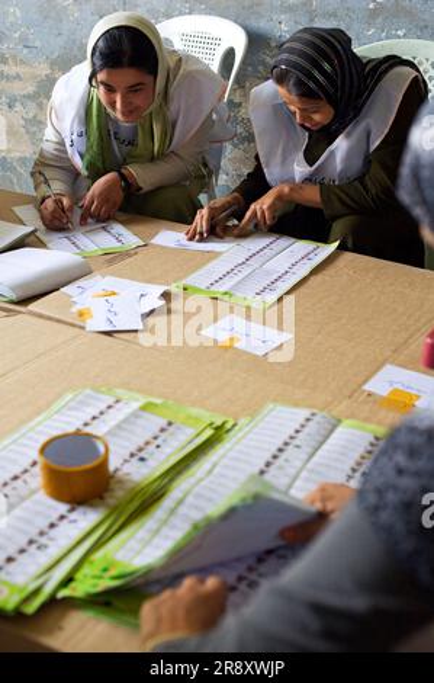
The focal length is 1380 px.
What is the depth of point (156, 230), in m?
2.614
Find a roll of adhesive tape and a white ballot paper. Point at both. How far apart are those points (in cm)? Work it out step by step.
Roll of adhesive tape: pixel (74, 467), depth ≈ 178.3 cm
White ballot paper: pixel (80, 234), depth ≈ 259.9 cm
Difference in the image plane ≈ 37.1 cm
Depth difference = 259.9 - 178.3 = 81.6 cm
Straight-line distance = √(difference in the image plane² + depth difference²) = √(37.1² + 81.6²) = 89.6 cm
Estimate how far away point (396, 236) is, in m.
2.704
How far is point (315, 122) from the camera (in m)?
2.650
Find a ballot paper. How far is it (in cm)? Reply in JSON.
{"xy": [222, 494], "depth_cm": 178.1}
